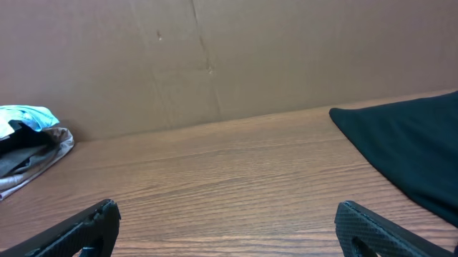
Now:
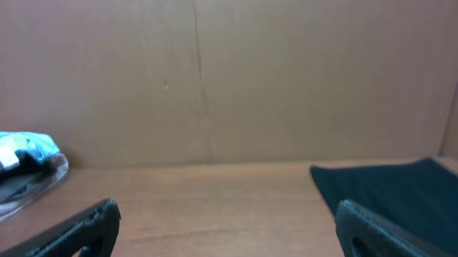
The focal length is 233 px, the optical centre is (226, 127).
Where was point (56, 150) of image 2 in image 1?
[56, 121]
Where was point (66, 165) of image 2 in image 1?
[71, 140]
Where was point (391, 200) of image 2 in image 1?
[430, 130]
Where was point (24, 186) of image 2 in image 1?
[27, 159]
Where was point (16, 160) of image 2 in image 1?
[12, 131]
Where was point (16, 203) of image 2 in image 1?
[22, 177]
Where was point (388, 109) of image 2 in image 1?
[420, 33]
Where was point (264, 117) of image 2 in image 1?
[272, 61]
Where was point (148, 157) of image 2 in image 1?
[152, 122]
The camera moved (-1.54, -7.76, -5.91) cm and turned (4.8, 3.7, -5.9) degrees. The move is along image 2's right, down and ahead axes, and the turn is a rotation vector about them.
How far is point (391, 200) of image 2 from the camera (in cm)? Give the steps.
In image 1: (430, 130)
Lens distortion: small
Without the rotation = (430, 130) rotated by (-4.8, -3.7, 5.9) degrees = (404, 168)
Parallax in y = 168 - 200 = -32 px
Pixels from centre = 168 - 127 = 41 px
Depth = (focal length * move down - pixels from centre * move ahead) / parallax = (233 * (-7.76) - 41 * (-5.91)) / (-32) = (-1808.08 - (-242.31)) / (-32) = -1565.77 / (-32) = 48.9 cm
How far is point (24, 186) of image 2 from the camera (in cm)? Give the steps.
In image 1: (27, 159)
Lens distortion: small
Without the rotation = (27, 159) rotated by (-4.8, -3.7, 5.9) degrees = (-7, 159)
Parallax in x = -7 - 24 = -31 px
Pixels from centre = -7 - 226 = -233 px
Depth = (focal length * move right - pixels from centre * move ahead) / parallax = (233 * (-1.54) - (-233) * (-5.91)) / (-31) = (-358.82 - 1377.03) / (-31) = -1735.85 / (-31) = 56.0 cm
